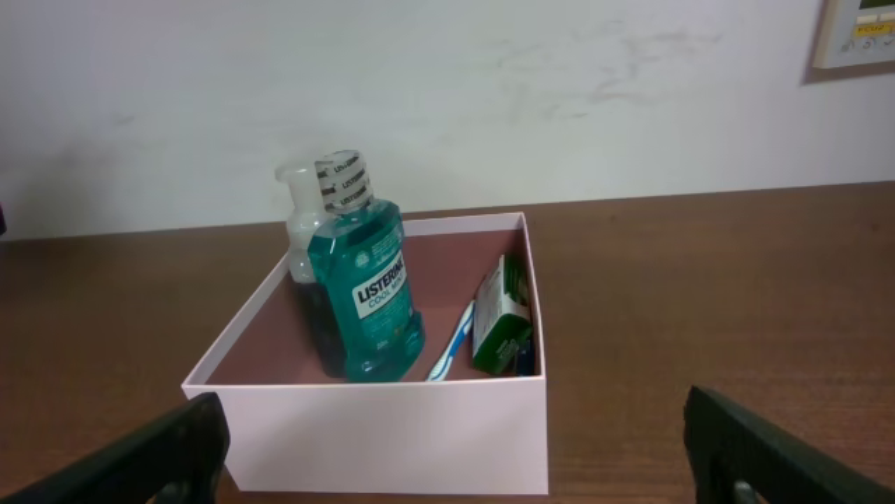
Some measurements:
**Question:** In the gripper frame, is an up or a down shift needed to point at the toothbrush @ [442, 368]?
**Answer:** It's down in the gripper's frame.

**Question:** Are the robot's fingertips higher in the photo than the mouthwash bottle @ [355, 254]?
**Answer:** No.

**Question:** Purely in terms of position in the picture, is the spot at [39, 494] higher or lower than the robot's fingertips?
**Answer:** In the picture, the spot at [39, 494] appears lower than the robot's fingertips.

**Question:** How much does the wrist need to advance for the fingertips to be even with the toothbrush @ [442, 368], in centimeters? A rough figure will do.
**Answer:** 21 centimeters forward.

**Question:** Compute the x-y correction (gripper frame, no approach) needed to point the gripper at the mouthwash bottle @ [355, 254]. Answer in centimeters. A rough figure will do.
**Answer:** You'd move 6 centimeters left and 5 centimeters down.

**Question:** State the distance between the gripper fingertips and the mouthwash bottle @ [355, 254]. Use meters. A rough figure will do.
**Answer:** Distance is 0.20 meters.

